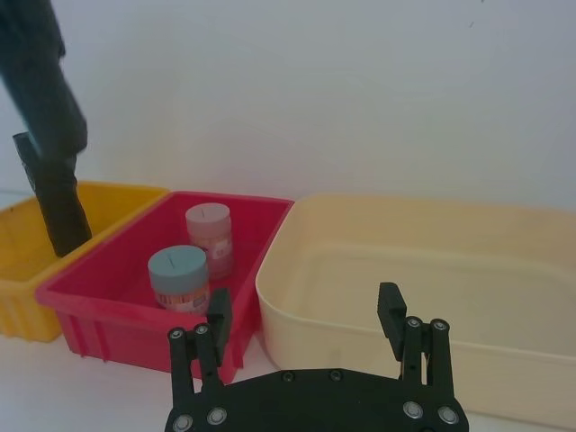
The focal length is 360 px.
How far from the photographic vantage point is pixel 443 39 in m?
0.389

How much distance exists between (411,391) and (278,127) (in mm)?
434

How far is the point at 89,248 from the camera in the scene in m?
0.365

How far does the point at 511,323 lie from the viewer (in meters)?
0.348

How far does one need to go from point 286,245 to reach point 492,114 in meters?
0.285

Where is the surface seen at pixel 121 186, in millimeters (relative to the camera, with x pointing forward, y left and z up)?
(538, 257, 45)

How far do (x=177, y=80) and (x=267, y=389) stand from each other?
495 mm

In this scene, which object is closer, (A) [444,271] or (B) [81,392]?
(B) [81,392]

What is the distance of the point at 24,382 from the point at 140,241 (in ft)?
0.573

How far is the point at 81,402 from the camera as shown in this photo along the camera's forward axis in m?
0.290

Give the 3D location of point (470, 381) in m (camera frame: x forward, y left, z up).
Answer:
(0.244, -0.126, -0.115)

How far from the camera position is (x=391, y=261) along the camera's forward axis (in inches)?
18.09

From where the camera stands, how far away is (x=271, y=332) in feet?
0.913

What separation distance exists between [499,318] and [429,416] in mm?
315

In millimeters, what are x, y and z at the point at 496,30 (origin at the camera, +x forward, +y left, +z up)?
(370, -219, 197)

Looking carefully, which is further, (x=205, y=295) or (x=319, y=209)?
(x=319, y=209)

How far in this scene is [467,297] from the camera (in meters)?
0.387

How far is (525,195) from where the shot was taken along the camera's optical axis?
1.440 ft

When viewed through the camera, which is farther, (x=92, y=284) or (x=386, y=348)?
(x=92, y=284)

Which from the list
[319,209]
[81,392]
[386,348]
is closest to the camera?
[386,348]

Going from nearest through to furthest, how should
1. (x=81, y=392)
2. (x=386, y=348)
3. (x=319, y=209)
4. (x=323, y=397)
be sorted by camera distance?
(x=323, y=397)
(x=386, y=348)
(x=81, y=392)
(x=319, y=209)

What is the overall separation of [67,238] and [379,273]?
1.348ft

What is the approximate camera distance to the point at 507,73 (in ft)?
1.267
